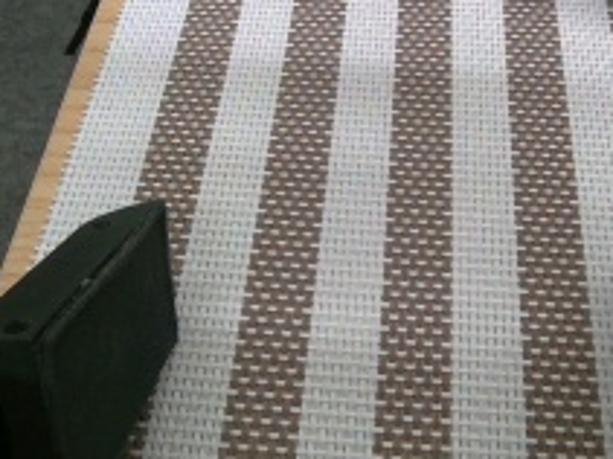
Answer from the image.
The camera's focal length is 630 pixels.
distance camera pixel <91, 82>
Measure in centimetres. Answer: 12.9
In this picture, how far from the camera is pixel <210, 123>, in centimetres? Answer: 12.3
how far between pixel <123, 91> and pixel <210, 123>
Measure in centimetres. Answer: 2.0
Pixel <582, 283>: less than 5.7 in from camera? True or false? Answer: True
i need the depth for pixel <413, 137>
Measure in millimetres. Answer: 117
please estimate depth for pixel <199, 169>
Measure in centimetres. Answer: 11.8
